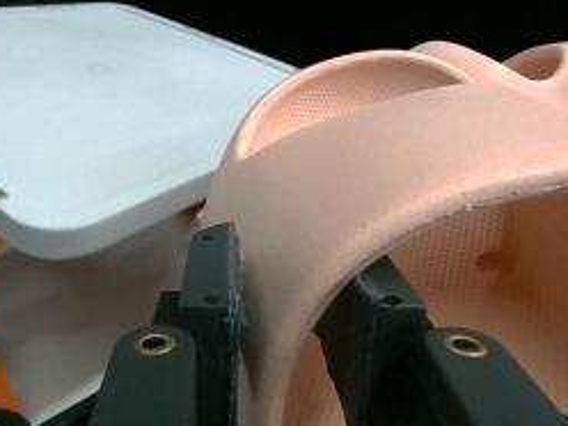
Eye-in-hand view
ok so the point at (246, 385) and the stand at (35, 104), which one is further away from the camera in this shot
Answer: The stand at (35, 104)
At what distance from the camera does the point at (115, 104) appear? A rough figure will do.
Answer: About 25 cm
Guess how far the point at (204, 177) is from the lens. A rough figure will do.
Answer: About 21 cm
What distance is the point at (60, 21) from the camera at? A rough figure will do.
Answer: About 36 cm
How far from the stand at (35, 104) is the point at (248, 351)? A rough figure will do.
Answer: About 20 cm
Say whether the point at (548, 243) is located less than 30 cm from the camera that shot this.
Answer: Yes
